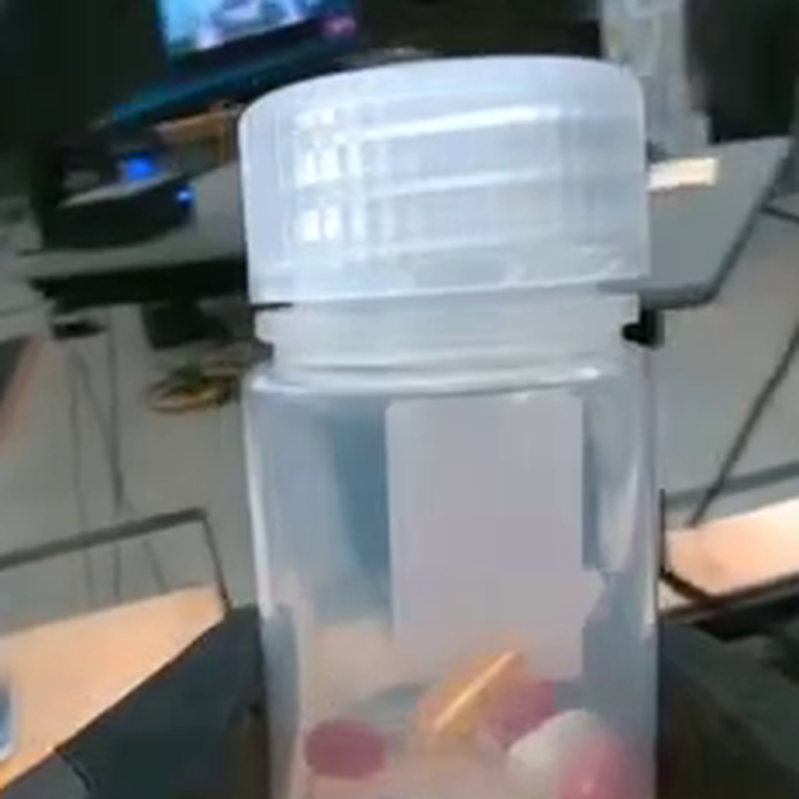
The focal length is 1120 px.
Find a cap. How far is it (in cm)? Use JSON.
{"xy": [445, 177], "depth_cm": 7.5}
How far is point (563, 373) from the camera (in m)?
0.08
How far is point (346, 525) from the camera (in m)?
0.09
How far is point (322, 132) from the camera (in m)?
0.08
